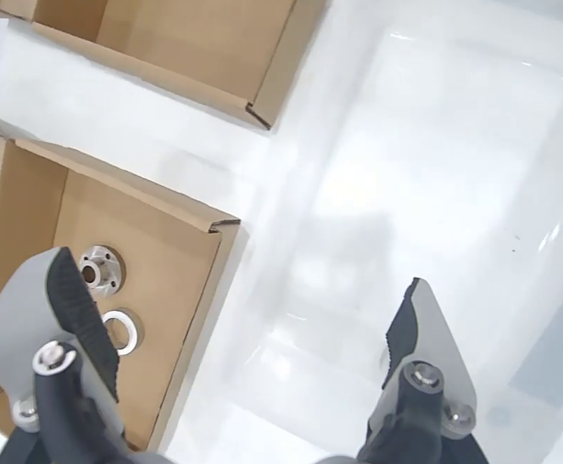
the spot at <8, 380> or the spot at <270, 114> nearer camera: The spot at <8, 380>.
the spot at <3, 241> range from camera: 30.6 centimetres.
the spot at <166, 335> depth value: 32.9 centimetres.
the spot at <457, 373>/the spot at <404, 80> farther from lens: The spot at <404, 80>.
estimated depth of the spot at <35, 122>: 34.8 centimetres.
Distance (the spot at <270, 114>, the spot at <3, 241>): 29.3 centimetres.
